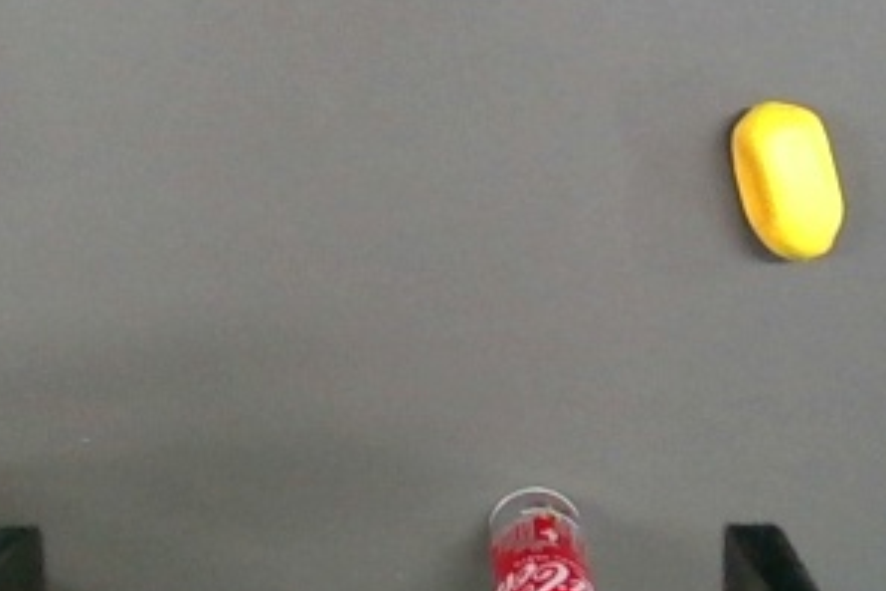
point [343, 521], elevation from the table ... 0.0 inches.
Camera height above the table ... 23.8 inches.
